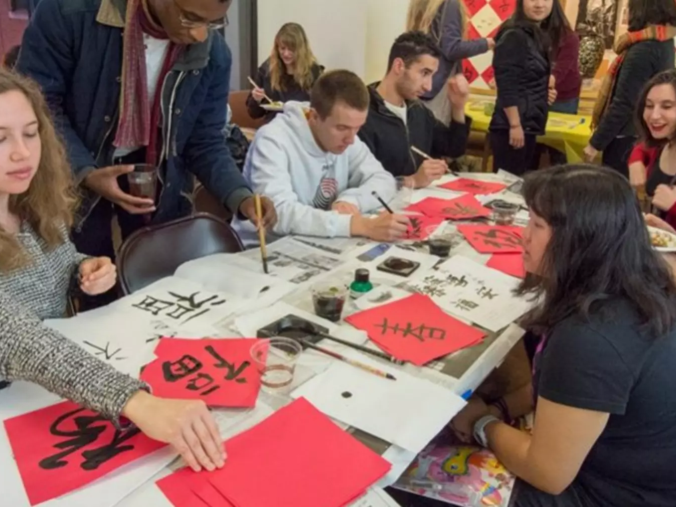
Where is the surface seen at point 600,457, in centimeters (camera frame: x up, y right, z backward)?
(-39, 50, -122)

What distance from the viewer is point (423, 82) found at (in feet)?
9.20

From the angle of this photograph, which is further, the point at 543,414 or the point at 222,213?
the point at 222,213

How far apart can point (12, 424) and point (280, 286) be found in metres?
0.72

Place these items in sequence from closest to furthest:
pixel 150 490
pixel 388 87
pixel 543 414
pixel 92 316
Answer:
pixel 150 490 < pixel 543 414 < pixel 92 316 < pixel 388 87

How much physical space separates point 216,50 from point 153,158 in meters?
0.38

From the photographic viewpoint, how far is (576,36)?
4297 millimetres

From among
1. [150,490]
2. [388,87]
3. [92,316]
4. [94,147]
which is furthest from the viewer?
[388,87]

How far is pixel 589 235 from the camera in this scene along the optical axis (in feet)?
3.86

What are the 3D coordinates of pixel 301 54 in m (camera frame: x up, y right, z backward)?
(1.31, -0.24, -4.23)

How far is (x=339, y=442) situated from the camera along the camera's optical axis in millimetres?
1034

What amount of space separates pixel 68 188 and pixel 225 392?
2.36 feet

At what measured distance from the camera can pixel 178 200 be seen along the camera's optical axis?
208cm

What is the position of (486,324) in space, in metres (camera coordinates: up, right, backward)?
(-0.17, 0.35, -1.49)

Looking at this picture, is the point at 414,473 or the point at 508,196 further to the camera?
the point at 508,196

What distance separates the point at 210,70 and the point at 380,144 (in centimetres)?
102

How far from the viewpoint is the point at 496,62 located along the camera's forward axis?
359 centimetres

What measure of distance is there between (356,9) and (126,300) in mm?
4252

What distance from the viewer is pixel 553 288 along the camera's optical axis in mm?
1229

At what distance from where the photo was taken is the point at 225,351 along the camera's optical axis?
4.23 feet

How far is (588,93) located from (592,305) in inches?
153

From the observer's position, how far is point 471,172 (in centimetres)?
315

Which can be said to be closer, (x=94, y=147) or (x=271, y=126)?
(x=94, y=147)
